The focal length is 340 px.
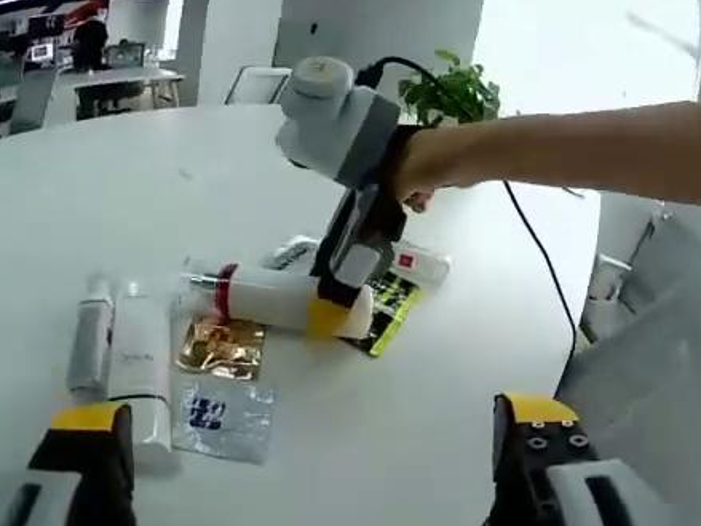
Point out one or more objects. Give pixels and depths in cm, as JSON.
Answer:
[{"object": "tabletop", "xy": [35, 218], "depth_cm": 30.7}]

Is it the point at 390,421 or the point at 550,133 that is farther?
the point at 390,421

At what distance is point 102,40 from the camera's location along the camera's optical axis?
2.42 metres

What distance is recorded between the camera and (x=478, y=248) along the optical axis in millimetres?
502

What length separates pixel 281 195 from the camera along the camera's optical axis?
50.4 cm

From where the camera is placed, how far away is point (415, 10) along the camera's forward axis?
2.22m

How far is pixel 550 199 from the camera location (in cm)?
94.6

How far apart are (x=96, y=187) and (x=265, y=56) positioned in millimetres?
2846

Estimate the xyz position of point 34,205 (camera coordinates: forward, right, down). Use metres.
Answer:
(0.327, -0.462, -0.080)

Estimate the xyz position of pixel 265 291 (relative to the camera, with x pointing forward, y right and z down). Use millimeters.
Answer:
(269, -69, 24)

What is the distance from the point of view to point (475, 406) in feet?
0.84

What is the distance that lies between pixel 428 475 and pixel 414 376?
0.301 ft

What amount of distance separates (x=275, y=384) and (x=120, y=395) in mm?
114

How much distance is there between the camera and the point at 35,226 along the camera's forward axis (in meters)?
0.29

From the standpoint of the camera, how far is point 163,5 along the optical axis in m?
3.76

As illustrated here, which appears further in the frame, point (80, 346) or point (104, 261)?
point (104, 261)

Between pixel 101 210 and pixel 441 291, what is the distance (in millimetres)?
455

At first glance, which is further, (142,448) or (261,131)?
(261,131)
